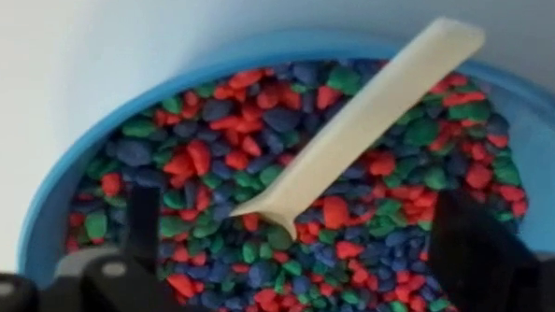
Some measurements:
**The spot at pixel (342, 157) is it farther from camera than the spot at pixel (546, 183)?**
no

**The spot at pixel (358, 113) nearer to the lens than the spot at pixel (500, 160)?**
yes

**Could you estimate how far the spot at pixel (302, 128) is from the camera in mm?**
203 mm

